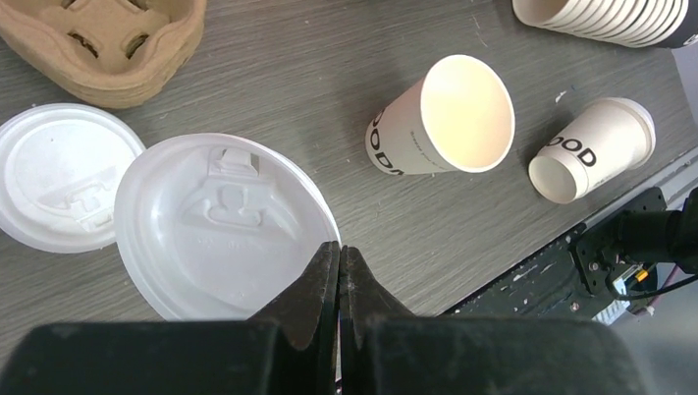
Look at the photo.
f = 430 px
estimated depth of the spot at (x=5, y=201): 24.6 centimeters.
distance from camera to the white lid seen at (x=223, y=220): 15.2 centimeters.
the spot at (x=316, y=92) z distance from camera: 38.2 centimeters.
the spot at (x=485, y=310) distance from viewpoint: 44.1 centimeters.
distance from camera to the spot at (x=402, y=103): 32.4 centimeters.
